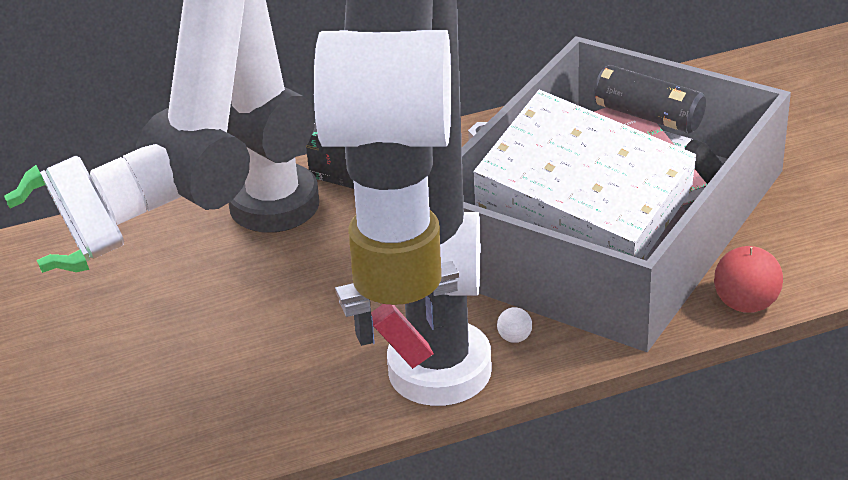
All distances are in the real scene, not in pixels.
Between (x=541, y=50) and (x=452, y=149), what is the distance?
2358 millimetres

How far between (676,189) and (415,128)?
72.6 cm

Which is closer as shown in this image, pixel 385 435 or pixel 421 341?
pixel 421 341

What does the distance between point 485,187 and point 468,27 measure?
2.200 meters

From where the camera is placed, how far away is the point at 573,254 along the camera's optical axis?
5.812 ft

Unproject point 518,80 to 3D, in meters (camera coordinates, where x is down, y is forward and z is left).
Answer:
(-0.380, 3.800, -0.225)

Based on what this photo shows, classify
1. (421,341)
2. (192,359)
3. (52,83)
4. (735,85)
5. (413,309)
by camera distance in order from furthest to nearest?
(52,83) → (735,85) → (192,359) → (413,309) → (421,341)

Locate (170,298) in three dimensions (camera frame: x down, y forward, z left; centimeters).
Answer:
(7.0, 191.1, 30.3)

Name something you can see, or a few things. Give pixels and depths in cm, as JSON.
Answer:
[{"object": "block", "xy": [401, 335], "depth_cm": 133.4}, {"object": "box", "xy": [585, 176], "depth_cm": 183.9}]

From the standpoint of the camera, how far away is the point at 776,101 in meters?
1.969

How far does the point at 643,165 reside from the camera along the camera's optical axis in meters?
1.845

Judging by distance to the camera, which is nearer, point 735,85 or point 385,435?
point 385,435

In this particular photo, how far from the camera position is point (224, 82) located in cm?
178.0

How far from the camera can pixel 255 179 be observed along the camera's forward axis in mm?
1986

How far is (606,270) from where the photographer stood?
1.758m

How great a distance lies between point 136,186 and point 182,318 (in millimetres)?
201

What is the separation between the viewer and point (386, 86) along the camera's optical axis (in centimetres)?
116.4

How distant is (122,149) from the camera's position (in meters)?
3.649
